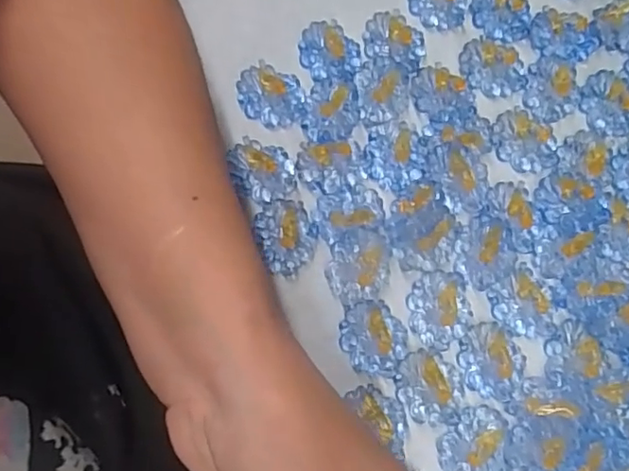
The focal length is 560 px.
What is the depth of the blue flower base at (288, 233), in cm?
28.0
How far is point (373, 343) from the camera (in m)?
0.269
